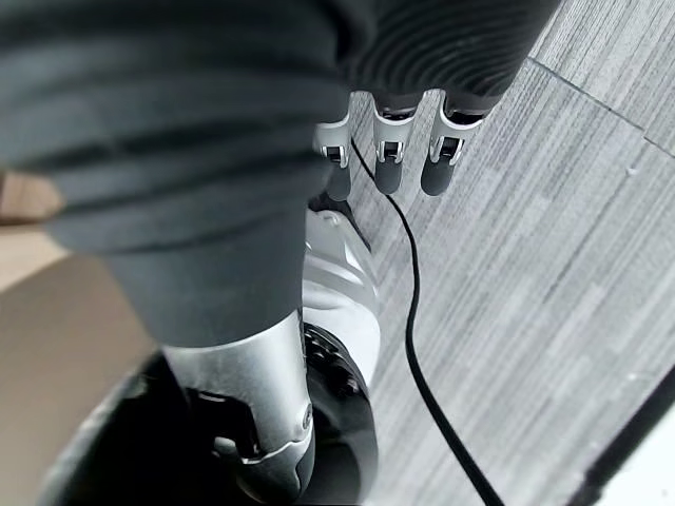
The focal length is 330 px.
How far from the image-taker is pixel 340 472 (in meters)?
0.13

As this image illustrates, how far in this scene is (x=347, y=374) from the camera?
163 millimetres

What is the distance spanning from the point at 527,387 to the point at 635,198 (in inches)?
16.09

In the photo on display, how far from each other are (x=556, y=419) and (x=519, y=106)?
635 mm

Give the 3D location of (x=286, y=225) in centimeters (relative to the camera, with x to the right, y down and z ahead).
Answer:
(-0.7, -0.9, 6.6)

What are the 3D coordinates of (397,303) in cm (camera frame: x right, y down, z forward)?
(14.5, 6.6, 64.1)

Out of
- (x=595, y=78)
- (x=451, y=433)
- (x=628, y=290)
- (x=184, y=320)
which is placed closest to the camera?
(x=184, y=320)

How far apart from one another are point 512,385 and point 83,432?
783 mm

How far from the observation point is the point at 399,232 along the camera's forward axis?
24.09 inches

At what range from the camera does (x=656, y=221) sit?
23.99 inches

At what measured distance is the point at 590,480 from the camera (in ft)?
2.47

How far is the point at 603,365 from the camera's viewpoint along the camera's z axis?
68.2 cm

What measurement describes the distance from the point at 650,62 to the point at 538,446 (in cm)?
76.0

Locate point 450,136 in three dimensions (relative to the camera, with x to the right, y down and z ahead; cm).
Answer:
(5.3, -5.5, 13.8)

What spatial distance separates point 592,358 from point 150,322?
865 millimetres

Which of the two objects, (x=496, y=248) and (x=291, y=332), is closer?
(x=291, y=332)

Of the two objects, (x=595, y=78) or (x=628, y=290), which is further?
(x=628, y=290)

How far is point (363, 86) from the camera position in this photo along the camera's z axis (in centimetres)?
8.1

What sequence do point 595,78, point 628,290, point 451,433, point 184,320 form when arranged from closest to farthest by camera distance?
point 184,320
point 451,433
point 595,78
point 628,290

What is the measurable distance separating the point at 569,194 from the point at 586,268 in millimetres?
149

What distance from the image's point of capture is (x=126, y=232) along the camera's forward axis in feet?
0.18

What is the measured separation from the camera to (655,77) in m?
0.55

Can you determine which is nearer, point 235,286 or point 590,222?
point 235,286
